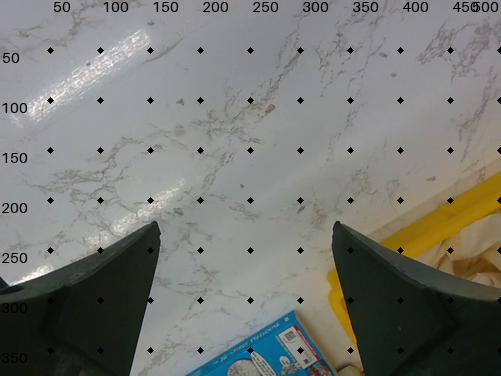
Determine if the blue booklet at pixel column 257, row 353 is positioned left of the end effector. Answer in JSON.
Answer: {"value": false}
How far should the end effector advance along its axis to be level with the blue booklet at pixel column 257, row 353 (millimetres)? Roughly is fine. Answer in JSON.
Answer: {"value_mm": 15}
